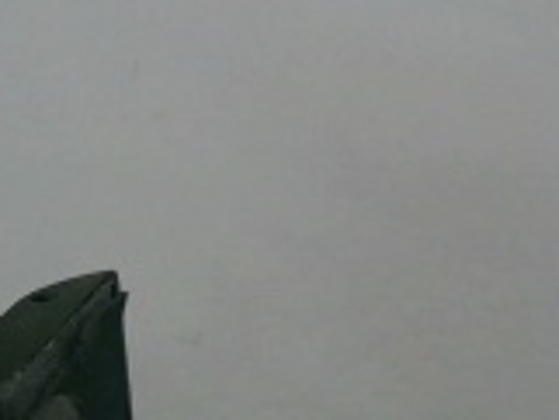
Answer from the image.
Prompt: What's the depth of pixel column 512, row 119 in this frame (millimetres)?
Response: It's about 209 millimetres away.

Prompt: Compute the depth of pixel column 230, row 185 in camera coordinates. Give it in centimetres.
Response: 20.4 centimetres or so.

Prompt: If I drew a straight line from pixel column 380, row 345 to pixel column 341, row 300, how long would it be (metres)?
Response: That's roughly 0.015 metres.

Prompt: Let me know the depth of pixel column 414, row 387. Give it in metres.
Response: Looks like 0.163 metres.

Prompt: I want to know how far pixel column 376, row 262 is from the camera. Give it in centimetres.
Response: Its depth is about 18.4 centimetres.

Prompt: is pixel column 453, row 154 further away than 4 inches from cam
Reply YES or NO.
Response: YES

